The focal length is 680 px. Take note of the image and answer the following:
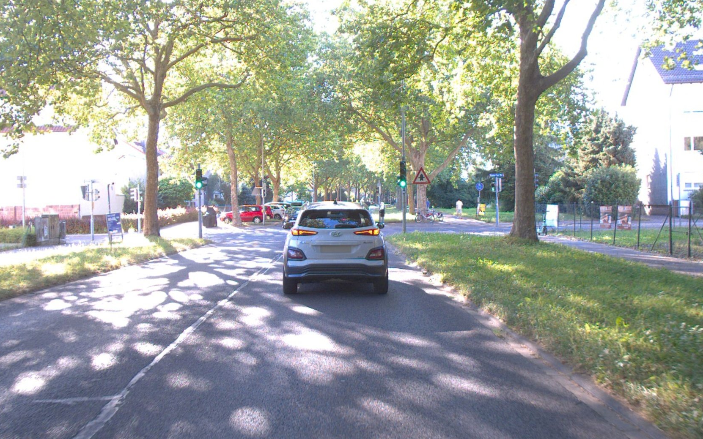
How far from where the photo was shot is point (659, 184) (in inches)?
2254

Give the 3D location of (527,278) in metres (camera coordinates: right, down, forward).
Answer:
(3.08, 0.98, 12.07)

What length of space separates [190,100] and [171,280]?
24.9m

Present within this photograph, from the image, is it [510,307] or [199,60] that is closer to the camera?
[510,307]

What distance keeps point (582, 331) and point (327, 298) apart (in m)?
5.10

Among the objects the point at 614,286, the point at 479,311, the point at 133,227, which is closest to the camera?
the point at 479,311

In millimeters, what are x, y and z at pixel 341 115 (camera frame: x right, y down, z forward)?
(-663, -6907, 47195)

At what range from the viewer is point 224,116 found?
47.1m

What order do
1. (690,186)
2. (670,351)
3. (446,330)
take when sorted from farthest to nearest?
1. (690,186)
2. (446,330)
3. (670,351)

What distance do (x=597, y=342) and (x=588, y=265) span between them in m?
8.49

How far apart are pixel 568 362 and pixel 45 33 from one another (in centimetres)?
1487

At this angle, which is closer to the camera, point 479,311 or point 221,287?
point 479,311

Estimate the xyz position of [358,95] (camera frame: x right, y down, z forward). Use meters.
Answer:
(0.53, -9.60, 55.30)

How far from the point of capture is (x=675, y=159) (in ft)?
181

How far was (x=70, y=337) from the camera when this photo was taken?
27.1 ft

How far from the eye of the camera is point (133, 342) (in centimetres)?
776

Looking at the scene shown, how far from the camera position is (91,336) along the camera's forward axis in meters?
8.18

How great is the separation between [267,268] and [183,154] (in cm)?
3745

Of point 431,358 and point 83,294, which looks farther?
point 83,294

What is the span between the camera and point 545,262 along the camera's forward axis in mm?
14580

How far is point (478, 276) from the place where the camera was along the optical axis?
12.4 meters

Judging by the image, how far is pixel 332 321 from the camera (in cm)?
905

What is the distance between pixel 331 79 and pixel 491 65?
65.5 ft
